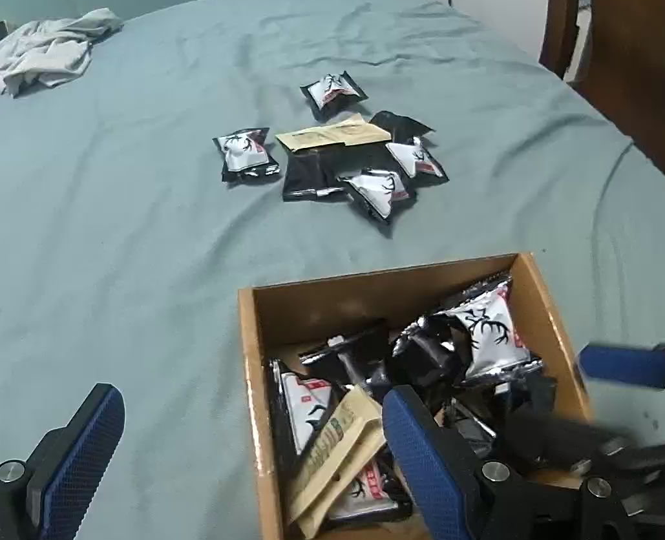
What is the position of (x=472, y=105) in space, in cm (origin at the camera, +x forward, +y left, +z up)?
(45.1, -18.3, 20.2)

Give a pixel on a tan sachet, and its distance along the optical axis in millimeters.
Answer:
(340, 438), 177 millimeters

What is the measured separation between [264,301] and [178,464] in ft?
0.375

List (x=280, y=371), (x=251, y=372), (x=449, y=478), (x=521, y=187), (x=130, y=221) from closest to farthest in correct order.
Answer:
(x=449, y=478)
(x=251, y=372)
(x=280, y=371)
(x=130, y=221)
(x=521, y=187)

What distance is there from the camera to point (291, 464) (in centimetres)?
18.1

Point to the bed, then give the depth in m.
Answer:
(130, 228), 0.310 m

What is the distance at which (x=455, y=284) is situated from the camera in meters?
0.235

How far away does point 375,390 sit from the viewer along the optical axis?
8.56 inches

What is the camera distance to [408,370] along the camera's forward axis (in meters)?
0.230

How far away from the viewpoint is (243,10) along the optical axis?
657 mm

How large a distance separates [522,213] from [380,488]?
277mm

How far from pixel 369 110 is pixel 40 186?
0.379 m

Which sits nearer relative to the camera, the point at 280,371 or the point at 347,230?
the point at 280,371

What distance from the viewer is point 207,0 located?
0.719 meters

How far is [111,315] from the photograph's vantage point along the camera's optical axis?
0.260m

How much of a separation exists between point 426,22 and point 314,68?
31.4 centimetres

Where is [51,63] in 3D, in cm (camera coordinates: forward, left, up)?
(48.5, 45.4, 36.4)

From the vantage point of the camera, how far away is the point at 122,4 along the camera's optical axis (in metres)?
1.206

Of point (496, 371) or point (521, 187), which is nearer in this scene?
point (496, 371)
